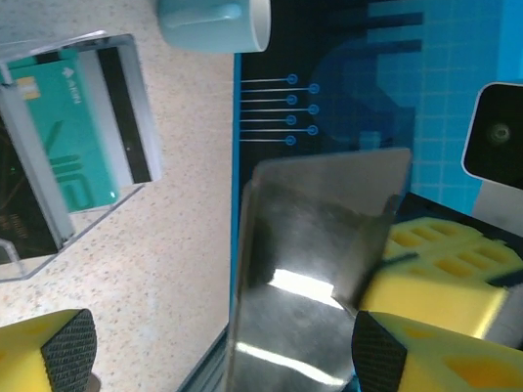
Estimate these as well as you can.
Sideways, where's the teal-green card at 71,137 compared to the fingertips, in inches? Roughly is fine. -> 3 to the left
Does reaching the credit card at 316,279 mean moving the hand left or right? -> right
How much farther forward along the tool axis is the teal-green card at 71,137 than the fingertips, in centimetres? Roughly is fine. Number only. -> 13
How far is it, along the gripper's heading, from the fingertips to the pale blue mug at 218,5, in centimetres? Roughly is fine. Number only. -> 33
